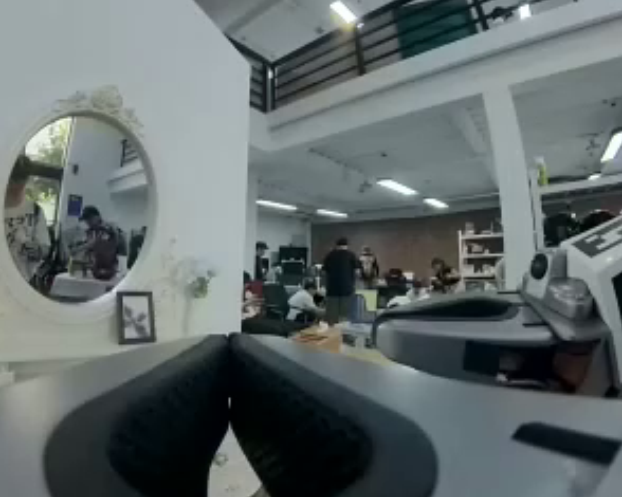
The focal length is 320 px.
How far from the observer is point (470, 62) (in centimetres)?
241.9

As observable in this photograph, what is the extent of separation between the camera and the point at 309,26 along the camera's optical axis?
16.070ft

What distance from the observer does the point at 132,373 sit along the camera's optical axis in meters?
0.079

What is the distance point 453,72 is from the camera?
2.525 meters

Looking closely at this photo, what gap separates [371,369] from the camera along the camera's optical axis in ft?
0.311

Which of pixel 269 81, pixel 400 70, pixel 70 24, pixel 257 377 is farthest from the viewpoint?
pixel 269 81

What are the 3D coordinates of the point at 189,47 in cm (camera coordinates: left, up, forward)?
(47.8, 83.3, 108.6)

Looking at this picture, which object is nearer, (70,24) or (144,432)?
(144,432)

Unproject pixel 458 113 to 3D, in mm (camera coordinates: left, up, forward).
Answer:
(-1527, 1278, 3016)

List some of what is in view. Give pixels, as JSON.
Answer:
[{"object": "oval mirror", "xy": [77, 206]}]

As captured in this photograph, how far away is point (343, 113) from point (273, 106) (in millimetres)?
1094

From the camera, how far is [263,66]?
384.8 cm

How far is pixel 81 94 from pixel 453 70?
288.5cm

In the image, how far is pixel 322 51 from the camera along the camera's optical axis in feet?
11.385

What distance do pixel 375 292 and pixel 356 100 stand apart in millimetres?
2034

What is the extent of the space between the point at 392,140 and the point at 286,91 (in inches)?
59.00

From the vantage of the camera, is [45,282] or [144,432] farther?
[45,282]

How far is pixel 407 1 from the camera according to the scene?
2881 mm
